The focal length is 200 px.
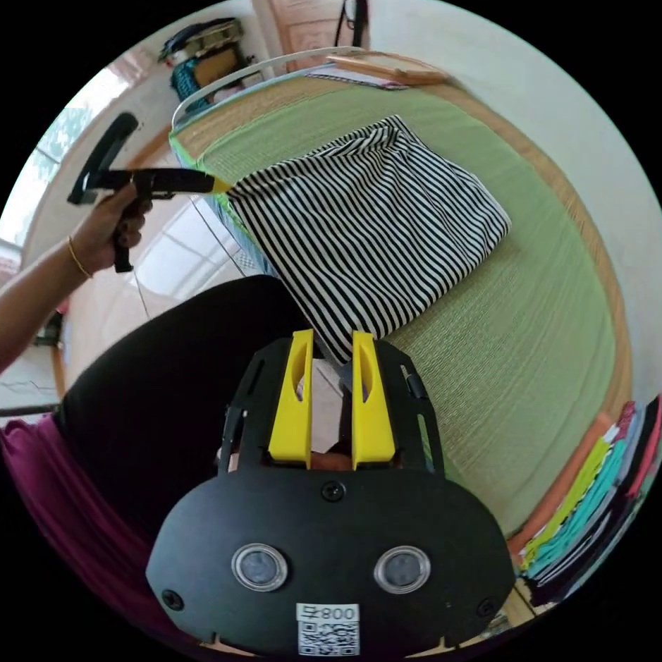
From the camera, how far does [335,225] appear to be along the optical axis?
0.283 meters

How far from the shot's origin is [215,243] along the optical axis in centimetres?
122.2

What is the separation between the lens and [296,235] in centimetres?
28.3

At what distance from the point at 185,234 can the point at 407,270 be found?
69.08 inches

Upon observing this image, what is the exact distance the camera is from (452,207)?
28.4 cm

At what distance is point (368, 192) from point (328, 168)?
9.7 cm

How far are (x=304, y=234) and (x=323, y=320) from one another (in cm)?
14.0

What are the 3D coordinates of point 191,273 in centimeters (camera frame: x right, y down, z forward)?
(-101.9, -43.0, 120.3)

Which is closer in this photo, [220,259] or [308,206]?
[308,206]

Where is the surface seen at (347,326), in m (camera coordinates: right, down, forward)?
(0.021, -0.006, 0.255)

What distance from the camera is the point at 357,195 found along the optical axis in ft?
0.958

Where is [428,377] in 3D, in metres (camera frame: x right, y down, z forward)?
(0.144, 0.068, 0.265)

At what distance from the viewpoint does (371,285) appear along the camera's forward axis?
10.63 inches

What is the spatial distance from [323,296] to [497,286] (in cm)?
30.4

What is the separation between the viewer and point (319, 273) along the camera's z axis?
26.9 cm

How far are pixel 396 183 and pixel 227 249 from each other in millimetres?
1274

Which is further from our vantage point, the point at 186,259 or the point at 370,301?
the point at 186,259

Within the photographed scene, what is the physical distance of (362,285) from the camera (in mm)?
269

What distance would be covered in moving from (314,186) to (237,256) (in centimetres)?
108.2

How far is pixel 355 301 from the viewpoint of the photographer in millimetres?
257
